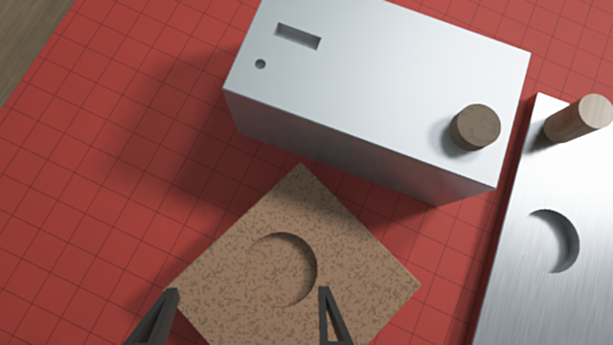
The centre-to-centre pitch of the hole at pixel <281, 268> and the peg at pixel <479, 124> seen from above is 9.5 cm.
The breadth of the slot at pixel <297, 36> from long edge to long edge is 0.6 cm.
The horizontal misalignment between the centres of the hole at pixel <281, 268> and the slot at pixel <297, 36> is 9.6 cm.
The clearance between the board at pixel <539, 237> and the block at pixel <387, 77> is 3.1 cm.
